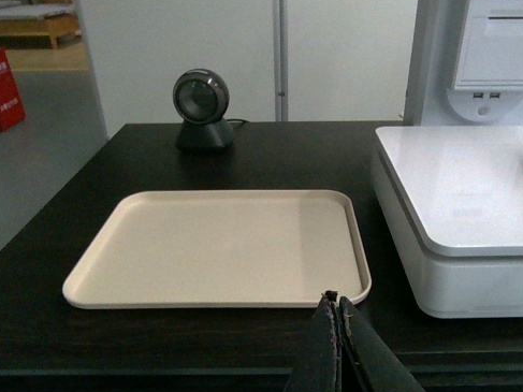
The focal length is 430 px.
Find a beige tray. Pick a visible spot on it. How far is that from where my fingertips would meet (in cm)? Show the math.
Where the fingertips would meet: pixel (334, 306), depth ≈ 10.0 cm
Beige tray: pixel (259, 247), depth ≈ 49.1 cm
Ahead = object depth - fingertip depth = 49.1 - 10.0 = 39.1 cm
Right of the fingertips ≈ -5.1 cm
Down from the fingertips ≈ 2.2 cm
Straight-line distance = sqrt(ahead^2 + right^2 + down^2) = sqrt(39.1^2 + (-5.1)^2 + 2.2^2) = 39.5 cm
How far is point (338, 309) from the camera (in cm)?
9.2
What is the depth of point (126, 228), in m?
0.530
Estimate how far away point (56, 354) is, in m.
0.368
